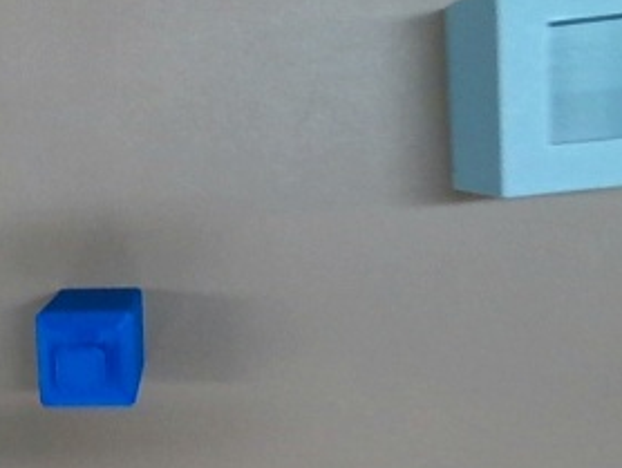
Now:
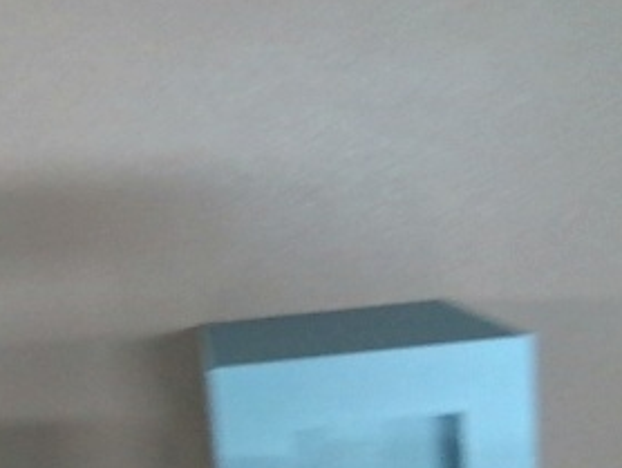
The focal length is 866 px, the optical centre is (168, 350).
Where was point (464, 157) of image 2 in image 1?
out of view
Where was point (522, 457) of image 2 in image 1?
out of view
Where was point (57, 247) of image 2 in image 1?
out of view
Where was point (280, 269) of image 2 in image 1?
out of view
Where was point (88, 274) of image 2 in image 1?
out of view
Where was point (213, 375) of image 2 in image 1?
out of view
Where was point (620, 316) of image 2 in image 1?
out of view
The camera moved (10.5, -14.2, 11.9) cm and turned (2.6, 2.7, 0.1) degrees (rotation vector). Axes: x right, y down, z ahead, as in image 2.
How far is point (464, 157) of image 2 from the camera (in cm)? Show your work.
Match in image 1: out of view, so can't triangulate
Depth: about 30.8 cm
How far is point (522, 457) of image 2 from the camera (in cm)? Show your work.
Match in image 1: out of view, so can't triangulate
Depth: about 24.9 cm
